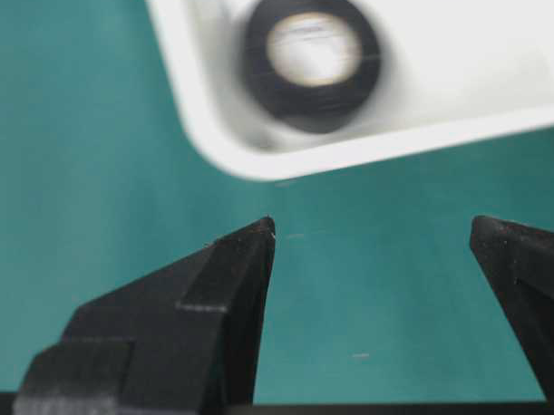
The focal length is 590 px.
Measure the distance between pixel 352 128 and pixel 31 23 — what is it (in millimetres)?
163

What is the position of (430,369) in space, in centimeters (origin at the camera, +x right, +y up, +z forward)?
(6.9, -7.3, 26.4)

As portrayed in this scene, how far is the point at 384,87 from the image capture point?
299 mm

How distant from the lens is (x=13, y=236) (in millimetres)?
253

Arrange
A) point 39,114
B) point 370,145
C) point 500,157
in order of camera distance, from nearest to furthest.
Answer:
point 370,145 < point 39,114 < point 500,157

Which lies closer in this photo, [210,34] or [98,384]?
[98,384]

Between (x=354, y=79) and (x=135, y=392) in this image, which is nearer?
(x=135, y=392)

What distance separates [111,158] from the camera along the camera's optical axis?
26.9cm

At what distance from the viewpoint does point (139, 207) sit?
0.265m

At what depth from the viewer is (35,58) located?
0.277 m

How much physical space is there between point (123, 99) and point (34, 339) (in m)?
0.115

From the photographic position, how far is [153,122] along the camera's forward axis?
0.909 ft

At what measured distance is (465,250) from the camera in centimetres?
28.4

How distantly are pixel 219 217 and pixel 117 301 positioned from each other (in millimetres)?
179

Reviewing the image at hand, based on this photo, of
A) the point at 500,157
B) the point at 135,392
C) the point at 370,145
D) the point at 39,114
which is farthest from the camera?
the point at 500,157

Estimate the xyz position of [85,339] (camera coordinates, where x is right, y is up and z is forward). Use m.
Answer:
(-0.026, -0.018, 0.080)

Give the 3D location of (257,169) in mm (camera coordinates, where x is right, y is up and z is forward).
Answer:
(-8, 15, 233)

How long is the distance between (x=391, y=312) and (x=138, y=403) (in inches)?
8.40

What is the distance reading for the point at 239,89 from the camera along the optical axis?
0.276 metres

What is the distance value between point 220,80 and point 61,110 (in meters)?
0.076

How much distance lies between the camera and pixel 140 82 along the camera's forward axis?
0.282m

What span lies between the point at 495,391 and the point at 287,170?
140mm

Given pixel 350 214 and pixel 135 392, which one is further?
pixel 350 214
